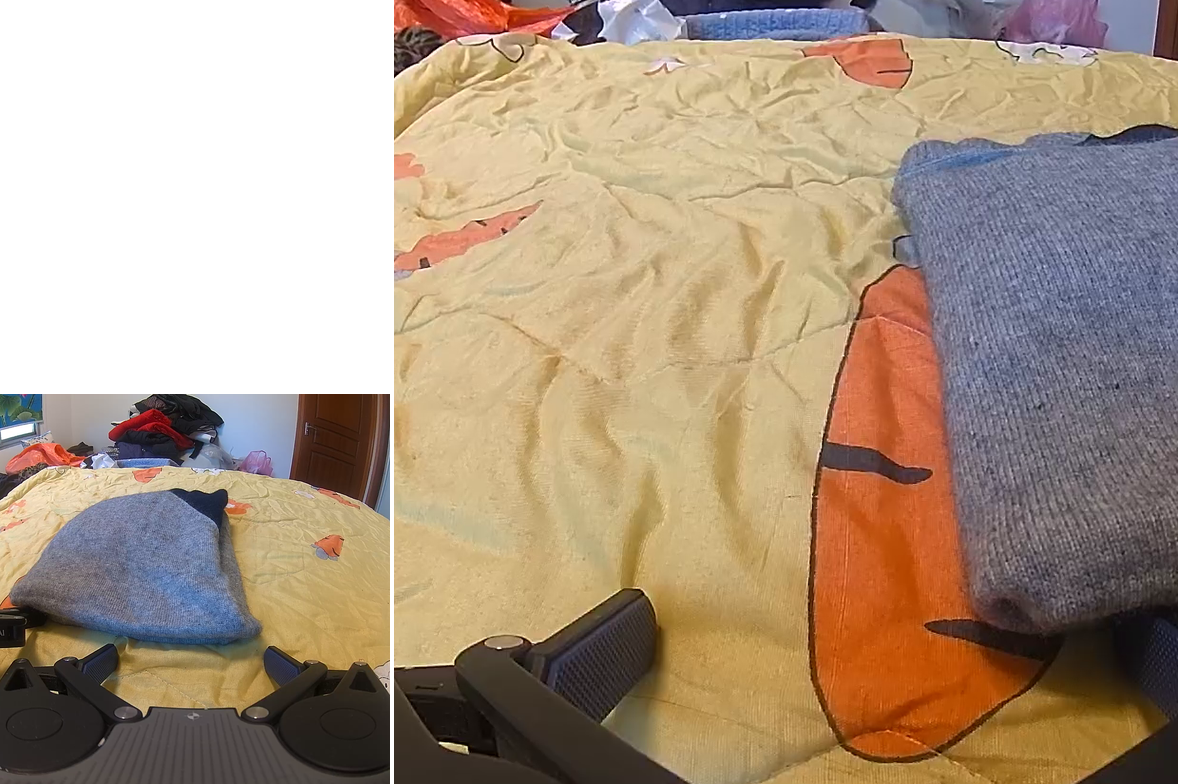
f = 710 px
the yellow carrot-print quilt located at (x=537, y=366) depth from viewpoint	22.4 centimetres.
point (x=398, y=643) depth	14.2 centimetres.
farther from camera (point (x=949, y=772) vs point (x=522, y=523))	Point (x=522, y=523).
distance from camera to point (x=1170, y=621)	10.7 centimetres.
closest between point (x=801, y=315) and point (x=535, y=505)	Point (x=535, y=505).
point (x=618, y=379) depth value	21.6 centimetres.
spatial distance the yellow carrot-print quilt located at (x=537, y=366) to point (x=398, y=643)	10.6 centimetres.
